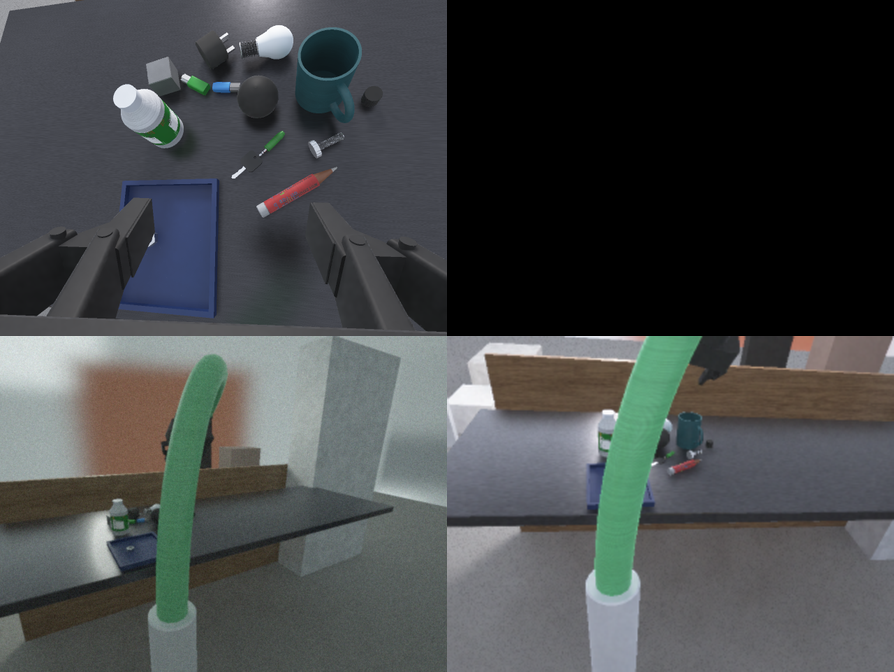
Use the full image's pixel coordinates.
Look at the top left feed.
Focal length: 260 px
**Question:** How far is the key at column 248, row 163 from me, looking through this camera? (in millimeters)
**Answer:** The key at column 248, row 163 sits about 372 mm away.

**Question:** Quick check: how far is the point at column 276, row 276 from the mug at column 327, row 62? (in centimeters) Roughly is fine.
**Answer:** It's about 29 cm.

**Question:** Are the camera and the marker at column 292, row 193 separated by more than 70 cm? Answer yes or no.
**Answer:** No

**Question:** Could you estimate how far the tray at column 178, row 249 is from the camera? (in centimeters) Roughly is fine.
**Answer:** The depth is 37 cm.

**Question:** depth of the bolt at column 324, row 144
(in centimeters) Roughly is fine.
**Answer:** I'd estimate 34 cm.

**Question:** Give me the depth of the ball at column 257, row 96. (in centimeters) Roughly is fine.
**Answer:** It's 34 cm away.

